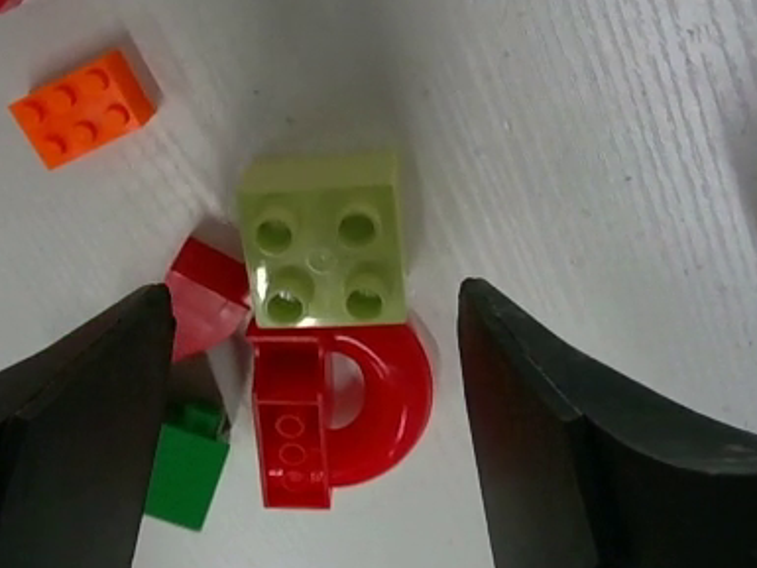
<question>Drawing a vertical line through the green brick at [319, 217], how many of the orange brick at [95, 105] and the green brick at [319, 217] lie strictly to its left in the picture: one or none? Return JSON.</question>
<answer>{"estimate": "one"}</answer>
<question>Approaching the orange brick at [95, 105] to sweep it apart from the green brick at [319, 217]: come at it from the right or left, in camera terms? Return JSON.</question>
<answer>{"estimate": "right"}</answer>
